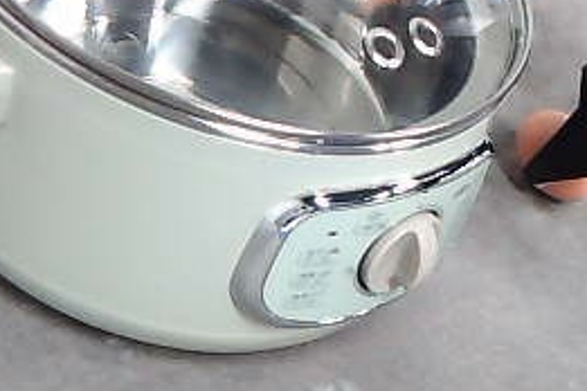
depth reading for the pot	0.332 meters
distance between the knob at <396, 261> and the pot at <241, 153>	0.090 meters
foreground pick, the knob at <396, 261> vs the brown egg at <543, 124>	The knob
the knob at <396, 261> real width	0.038 meters
